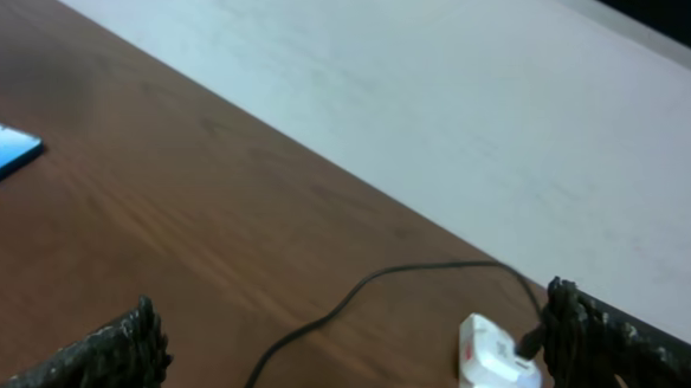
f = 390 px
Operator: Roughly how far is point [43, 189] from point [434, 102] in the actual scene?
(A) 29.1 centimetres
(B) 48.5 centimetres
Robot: B
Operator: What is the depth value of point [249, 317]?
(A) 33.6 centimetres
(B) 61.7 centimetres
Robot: A
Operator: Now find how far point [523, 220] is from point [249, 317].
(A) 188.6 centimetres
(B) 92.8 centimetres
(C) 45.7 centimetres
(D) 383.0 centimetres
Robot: C
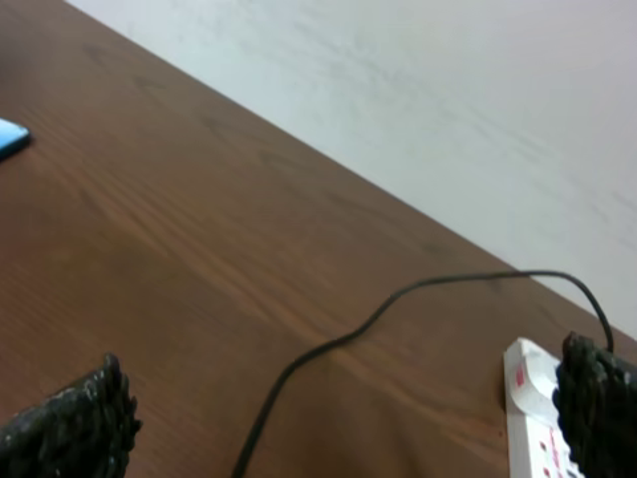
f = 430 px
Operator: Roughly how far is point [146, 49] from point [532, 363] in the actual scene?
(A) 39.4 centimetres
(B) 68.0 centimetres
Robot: B
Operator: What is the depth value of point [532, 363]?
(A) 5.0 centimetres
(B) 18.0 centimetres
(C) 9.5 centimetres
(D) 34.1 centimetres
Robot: D
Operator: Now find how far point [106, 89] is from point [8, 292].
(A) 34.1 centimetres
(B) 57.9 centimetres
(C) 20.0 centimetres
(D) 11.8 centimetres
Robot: A
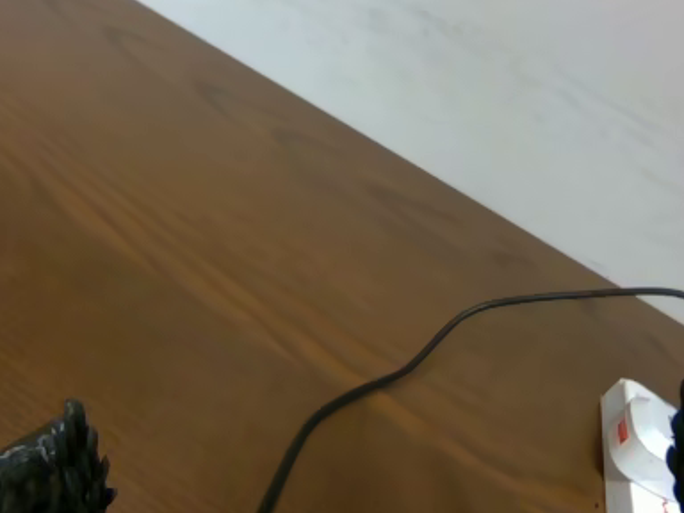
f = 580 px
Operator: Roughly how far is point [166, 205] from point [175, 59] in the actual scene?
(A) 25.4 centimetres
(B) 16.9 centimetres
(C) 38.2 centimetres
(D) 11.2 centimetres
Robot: A
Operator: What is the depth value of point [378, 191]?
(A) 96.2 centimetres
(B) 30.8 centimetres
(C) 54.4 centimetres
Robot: C
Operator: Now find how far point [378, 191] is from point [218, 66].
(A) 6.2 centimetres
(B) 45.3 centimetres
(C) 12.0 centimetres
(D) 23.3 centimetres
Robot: D
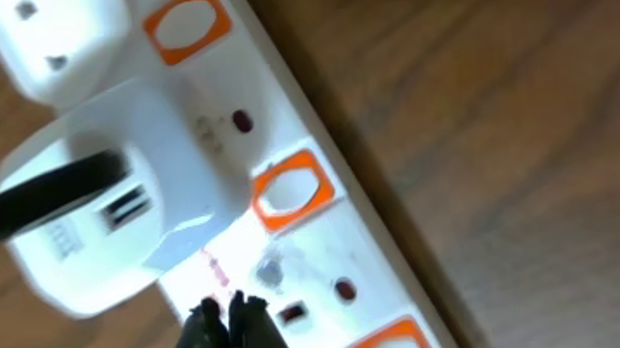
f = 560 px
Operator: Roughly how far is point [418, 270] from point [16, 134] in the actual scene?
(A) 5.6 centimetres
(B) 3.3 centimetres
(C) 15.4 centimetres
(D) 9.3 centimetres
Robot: C
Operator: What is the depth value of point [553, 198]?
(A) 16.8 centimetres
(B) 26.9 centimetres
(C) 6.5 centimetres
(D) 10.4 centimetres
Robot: A
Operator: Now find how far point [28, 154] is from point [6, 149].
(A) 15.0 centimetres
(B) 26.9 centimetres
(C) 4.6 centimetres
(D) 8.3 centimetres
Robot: D
